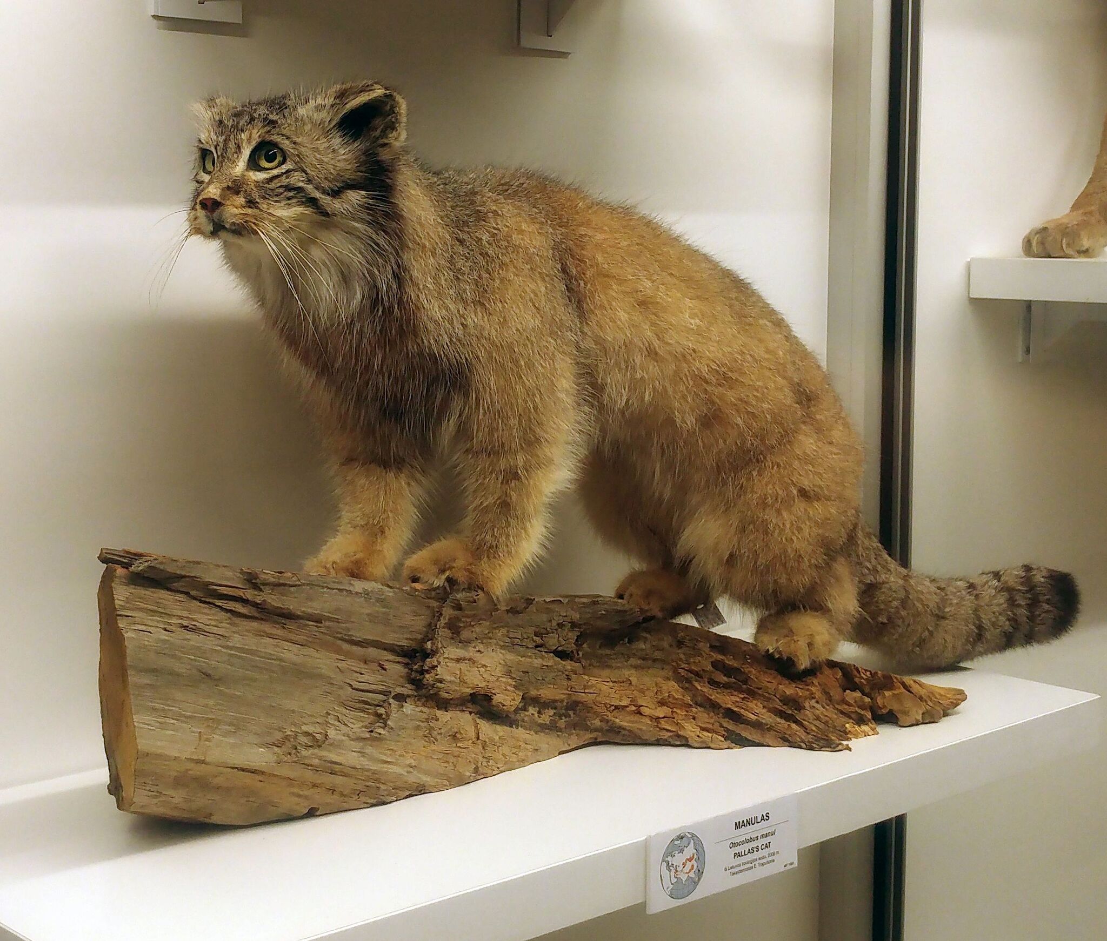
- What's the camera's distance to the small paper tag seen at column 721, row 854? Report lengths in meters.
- About 1.093 meters.
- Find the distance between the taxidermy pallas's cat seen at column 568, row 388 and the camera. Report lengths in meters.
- About 1.180 meters.
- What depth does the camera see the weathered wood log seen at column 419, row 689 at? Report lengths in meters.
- About 1.116 meters.
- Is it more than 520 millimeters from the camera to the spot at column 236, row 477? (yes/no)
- Yes.
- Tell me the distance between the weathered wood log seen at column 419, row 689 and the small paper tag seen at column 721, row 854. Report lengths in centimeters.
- About 20.3 centimeters.
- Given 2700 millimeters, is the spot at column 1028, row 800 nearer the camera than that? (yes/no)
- Yes.
